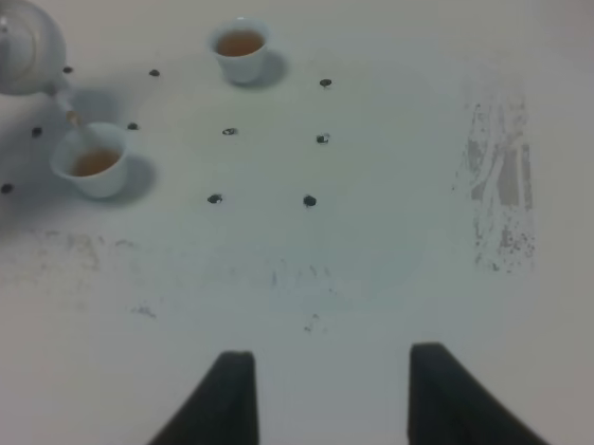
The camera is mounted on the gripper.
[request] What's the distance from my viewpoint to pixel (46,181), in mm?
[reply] 515 millimeters
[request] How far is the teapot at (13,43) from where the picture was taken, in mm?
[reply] 439 millimeters
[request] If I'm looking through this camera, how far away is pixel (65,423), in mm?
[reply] 102 millimeters
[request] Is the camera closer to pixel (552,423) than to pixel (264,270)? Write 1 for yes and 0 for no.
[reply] 1
